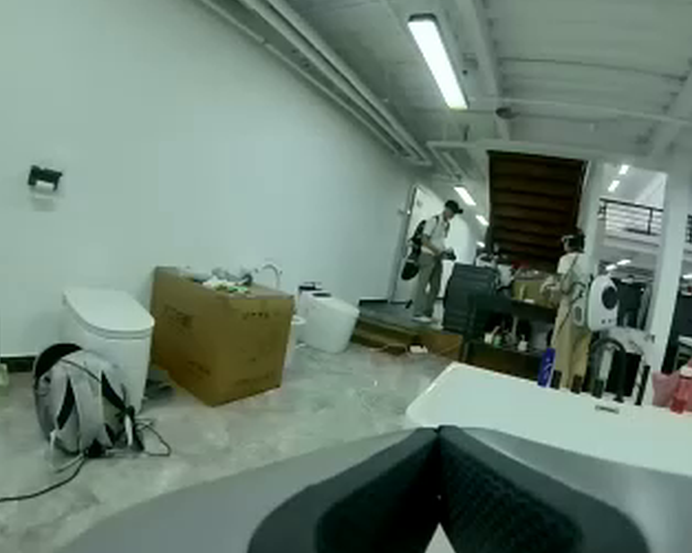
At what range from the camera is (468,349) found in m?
3.351

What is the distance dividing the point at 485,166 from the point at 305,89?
279.8 centimetres

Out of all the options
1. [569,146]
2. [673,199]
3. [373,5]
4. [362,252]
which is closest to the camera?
[373,5]

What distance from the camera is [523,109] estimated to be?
2.934 meters

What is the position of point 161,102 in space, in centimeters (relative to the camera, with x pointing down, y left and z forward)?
(-109.4, 123.9, 198.8)

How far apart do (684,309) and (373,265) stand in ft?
13.361

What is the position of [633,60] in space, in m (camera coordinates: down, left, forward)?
(-1.693, -2.065, 1.616)

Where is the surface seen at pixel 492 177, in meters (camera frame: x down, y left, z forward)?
(-1.453, -2.053, 4.319)

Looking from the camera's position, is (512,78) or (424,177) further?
(424,177)

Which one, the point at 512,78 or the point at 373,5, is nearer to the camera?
the point at 373,5

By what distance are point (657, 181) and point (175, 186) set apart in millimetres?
5295

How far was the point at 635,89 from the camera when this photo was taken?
74.48 inches

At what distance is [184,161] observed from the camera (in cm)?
224.0

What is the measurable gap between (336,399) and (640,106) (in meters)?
3.673

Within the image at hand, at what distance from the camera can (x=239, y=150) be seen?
258.1 centimetres

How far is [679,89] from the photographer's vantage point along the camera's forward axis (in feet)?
5.233

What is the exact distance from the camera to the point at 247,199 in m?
2.772

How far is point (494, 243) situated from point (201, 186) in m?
4.193

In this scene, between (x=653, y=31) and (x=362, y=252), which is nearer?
(x=653, y=31)

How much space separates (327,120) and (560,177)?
312.4 centimetres

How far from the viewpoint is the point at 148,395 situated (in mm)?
1810

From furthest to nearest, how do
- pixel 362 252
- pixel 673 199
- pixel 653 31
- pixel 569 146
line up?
pixel 362 252, pixel 569 146, pixel 673 199, pixel 653 31

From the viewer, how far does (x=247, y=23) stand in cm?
221.0
